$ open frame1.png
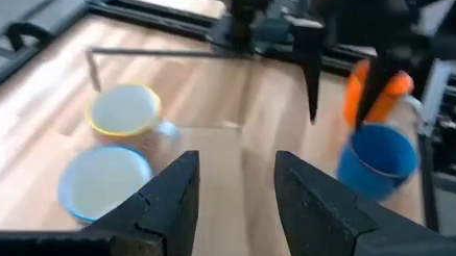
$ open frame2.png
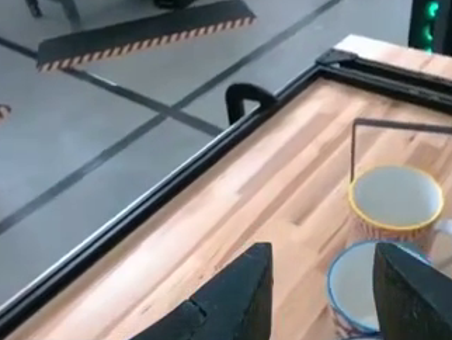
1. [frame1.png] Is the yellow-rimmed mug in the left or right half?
Left
